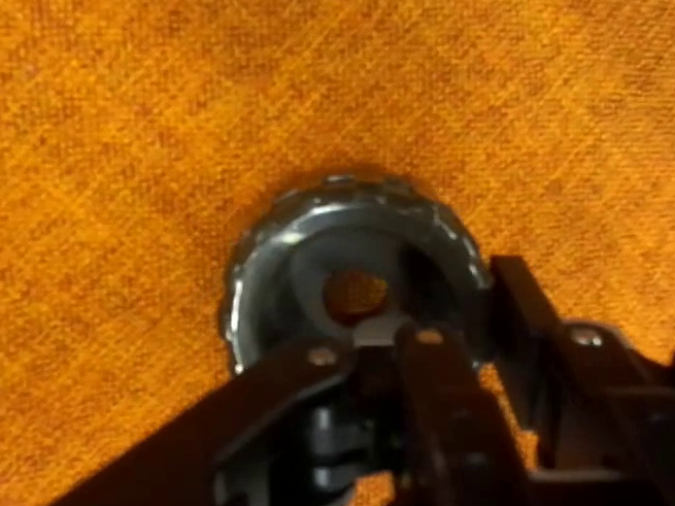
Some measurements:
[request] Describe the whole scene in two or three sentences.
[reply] A close, slightly blurry view looks down on an orange, fabric-like surface. A glossy black round piece with a bumpy edge and a hole in its centre lies near the middle. Dark mechanical gripper parts reach in from the bottom and lower right, covering part of it.
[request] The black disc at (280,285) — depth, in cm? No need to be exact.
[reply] around 17 cm
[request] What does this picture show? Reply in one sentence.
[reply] A dark gripper is positioned over a round, shiny black object with a ridged rim and a central hole, lying on an orange woven surface.
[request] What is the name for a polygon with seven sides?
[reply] A heptagon
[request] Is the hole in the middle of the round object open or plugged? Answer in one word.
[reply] Open
